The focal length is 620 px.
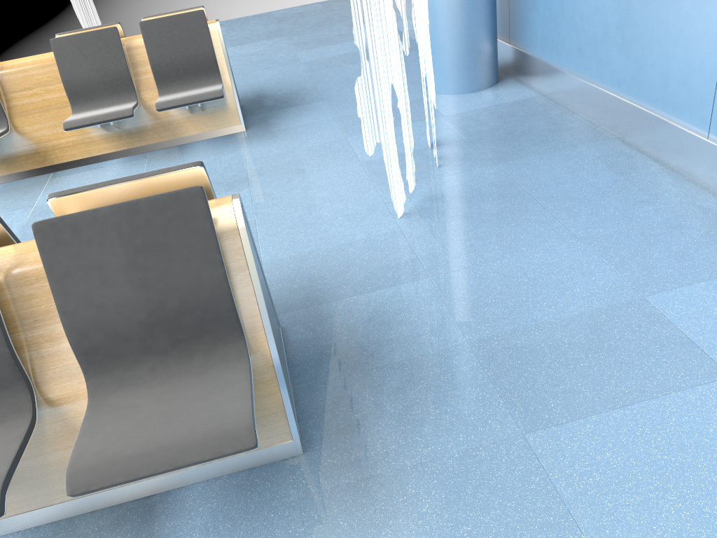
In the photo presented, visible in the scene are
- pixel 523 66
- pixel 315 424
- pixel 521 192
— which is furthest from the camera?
pixel 523 66

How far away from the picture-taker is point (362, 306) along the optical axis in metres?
2.71

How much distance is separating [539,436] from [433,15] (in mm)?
3627

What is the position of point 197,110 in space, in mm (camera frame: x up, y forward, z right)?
(1240, 4856, -1262)

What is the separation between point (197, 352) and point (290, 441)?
0.44m

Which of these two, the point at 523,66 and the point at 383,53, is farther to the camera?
the point at 523,66

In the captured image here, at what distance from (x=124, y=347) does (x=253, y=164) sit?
2.63 metres

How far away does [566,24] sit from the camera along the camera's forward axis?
411 cm

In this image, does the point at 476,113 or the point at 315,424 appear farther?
the point at 476,113

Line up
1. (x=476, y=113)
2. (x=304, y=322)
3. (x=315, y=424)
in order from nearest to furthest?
(x=315, y=424)
(x=304, y=322)
(x=476, y=113)

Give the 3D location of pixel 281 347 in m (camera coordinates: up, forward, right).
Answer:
(-0.30, 2.38, -0.30)

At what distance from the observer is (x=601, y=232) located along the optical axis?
2927 millimetres

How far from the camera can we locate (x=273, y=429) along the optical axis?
203 cm

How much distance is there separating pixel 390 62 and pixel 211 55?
2245mm

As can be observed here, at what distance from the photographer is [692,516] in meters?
1.68

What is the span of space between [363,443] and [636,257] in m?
1.50

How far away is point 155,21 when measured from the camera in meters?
4.64

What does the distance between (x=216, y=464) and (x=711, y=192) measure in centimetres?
266

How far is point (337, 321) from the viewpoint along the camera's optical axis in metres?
2.65

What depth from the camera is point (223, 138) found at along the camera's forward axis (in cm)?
487

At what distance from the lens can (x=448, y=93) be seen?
4.94 m

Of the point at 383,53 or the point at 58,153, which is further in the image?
the point at 58,153

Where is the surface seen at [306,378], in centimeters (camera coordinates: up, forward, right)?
(-42, 237, -20)
